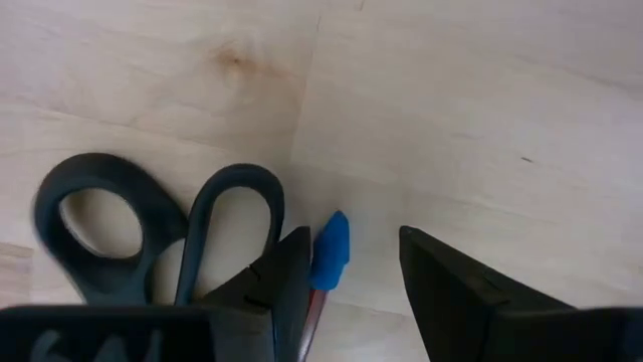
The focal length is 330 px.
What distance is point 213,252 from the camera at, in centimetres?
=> 10.7
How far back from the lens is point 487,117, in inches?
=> 4.0
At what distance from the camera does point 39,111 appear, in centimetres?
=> 9.1
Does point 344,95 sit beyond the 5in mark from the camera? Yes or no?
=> no
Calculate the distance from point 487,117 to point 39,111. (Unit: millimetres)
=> 132
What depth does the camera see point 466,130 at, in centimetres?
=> 10.2
